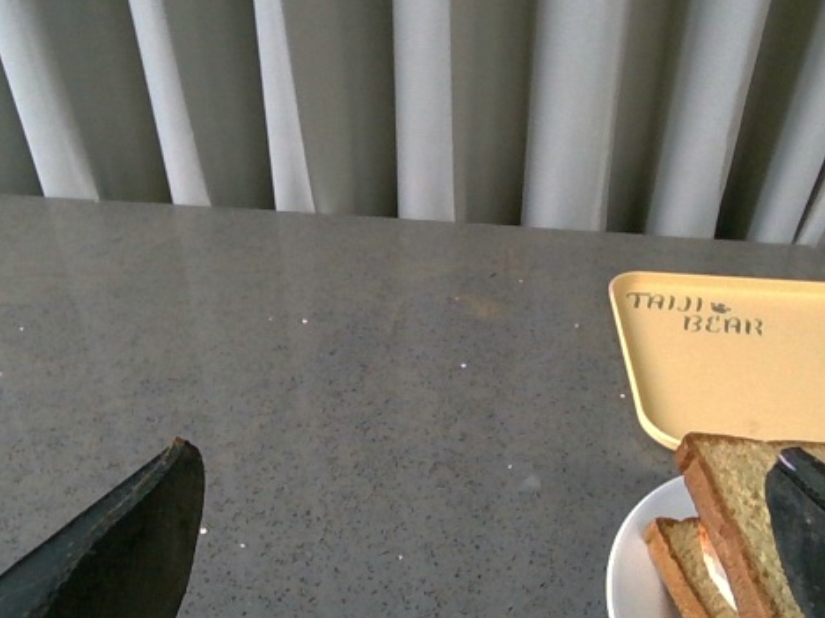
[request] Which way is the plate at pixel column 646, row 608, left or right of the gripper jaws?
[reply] right
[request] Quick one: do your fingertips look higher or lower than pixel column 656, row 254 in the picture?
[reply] lower
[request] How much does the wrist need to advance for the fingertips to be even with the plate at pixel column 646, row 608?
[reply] about 13.4 centimeters
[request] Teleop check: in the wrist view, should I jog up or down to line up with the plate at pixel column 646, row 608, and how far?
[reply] down by 20.8 centimeters
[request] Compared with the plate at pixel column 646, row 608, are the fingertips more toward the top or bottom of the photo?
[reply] top
